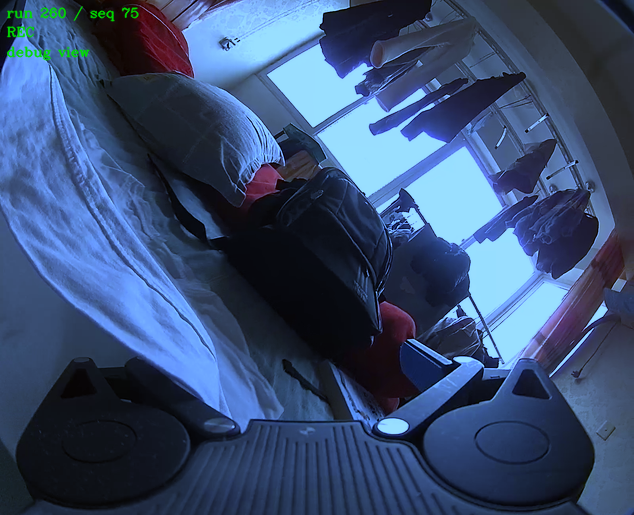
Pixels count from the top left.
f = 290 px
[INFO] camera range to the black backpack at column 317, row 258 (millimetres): 472
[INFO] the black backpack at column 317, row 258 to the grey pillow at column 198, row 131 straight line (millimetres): 359
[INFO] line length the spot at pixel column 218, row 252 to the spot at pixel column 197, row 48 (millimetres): 1860
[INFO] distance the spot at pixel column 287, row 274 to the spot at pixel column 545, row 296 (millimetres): 2892
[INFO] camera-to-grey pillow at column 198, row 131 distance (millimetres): 525
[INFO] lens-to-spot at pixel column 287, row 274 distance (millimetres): 494
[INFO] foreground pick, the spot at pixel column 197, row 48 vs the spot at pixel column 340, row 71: spot at pixel column 197, row 48
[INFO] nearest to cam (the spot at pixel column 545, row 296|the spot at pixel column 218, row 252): spot at pixel column 218, row 252
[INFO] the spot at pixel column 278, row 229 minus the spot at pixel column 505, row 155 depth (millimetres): -1540
